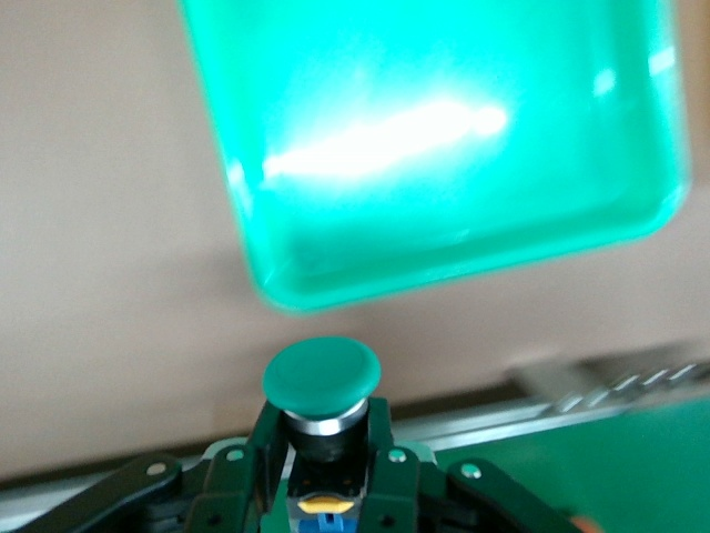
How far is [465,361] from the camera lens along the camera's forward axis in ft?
0.93

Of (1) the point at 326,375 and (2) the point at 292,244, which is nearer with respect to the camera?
(1) the point at 326,375

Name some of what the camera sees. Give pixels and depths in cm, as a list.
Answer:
- green button (323, 383): 13.6 cm

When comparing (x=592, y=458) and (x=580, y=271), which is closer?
(x=592, y=458)

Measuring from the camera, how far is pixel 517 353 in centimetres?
28.1

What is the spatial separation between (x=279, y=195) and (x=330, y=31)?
0.10 metres

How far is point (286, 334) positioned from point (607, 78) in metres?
0.25

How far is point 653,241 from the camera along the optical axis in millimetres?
269

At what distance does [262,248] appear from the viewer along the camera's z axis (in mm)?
252

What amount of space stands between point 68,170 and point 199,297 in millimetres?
112

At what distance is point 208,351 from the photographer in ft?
0.93

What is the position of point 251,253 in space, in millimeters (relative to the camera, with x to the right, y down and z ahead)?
(-62, -9, 250)

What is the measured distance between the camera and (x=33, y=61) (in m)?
0.26

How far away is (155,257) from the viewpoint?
0.27 metres

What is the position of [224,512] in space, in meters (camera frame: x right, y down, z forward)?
(-0.028, 0.051, 0.089)

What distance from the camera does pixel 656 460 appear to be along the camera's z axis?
220 mm

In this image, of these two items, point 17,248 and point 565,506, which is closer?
point 565,506

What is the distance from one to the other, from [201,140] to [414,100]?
131 millimetres
